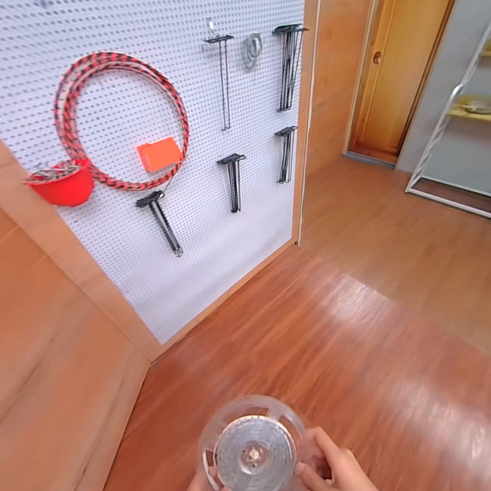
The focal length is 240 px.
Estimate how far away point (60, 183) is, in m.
0.678
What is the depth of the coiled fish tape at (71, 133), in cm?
76.8
